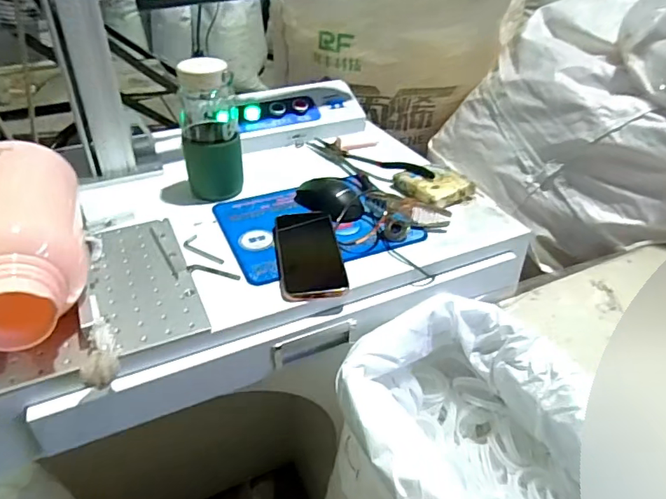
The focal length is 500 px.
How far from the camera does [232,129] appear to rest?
0.705m

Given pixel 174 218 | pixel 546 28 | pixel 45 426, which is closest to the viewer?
pixel 45 426

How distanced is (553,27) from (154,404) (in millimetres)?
1007

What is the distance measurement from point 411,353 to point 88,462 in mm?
621

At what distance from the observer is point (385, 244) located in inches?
25.94

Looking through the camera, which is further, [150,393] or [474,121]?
[474,121]

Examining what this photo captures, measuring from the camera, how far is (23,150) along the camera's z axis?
54.5cm

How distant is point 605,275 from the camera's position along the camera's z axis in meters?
0.764

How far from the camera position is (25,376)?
0.478 metres

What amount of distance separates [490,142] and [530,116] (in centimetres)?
8.1

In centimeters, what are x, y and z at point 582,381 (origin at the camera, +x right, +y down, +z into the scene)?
(28.4, 14.9, 58.5)

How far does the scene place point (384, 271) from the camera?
61.4 centimetres

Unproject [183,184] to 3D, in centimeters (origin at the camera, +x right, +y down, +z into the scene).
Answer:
(-23.8, -10.4, 78.8)

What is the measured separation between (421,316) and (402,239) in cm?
11.0

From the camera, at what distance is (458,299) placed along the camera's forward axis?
643mm

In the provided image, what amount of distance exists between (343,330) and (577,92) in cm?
59.3

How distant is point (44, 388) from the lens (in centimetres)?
48.1

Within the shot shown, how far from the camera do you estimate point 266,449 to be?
100.8 centimetres

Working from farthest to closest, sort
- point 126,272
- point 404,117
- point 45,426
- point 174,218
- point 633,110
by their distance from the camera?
1. point 404,117
2. point 633,110
3. point 174,218
4. point 126,272
5. point 45,426

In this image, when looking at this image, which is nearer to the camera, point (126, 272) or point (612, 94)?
point (126, 272)

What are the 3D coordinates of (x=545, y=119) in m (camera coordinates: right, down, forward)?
(0.377, -0.231, 0.901)

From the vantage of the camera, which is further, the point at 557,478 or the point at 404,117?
the point at 404,117

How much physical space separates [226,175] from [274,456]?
0.601m
